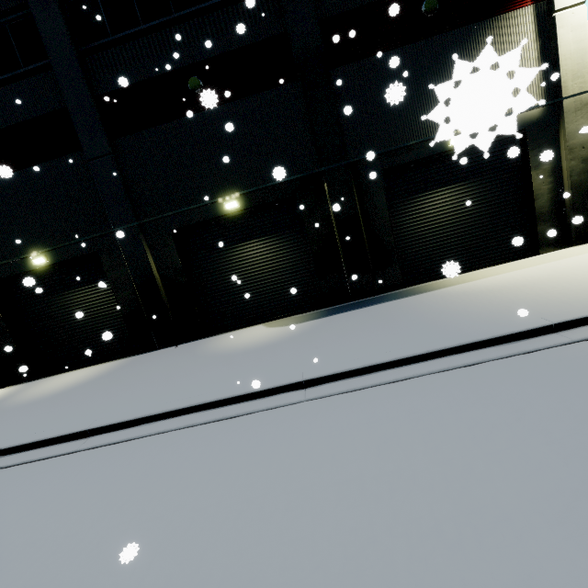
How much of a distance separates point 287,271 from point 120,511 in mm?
8652

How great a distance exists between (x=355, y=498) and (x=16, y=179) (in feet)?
49.1

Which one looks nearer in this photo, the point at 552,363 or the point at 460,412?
the point at 460,412

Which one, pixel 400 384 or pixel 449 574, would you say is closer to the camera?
pixel 449 574

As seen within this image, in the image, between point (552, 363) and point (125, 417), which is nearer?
point (552, 363)

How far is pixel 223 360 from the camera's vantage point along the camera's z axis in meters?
8.58

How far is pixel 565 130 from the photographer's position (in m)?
9.71

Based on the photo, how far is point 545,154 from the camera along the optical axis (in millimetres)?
2695

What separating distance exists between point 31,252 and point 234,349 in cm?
934

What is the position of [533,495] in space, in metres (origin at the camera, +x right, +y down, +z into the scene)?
(2.44, 2.05, 2.99)

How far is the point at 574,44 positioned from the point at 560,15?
98 cm

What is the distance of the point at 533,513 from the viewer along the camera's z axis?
2842mm

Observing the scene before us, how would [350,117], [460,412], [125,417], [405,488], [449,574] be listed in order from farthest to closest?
[350,117], [125,417], [460,412], [405,488], [449,574]

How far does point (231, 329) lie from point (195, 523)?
28.3ft

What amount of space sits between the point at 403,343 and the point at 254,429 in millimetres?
3657

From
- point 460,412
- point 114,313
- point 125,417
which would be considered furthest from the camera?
point 114,313

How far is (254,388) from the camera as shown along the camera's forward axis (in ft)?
18.8

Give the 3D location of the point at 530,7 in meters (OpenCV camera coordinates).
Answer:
(7.46, -9.02, 9.27)

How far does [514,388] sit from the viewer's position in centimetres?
461

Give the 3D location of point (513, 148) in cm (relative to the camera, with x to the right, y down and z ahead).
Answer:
(243, -162, 327)

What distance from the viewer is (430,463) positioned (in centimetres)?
368

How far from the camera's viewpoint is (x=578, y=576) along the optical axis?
2316 mm

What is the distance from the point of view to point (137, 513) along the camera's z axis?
416 cm
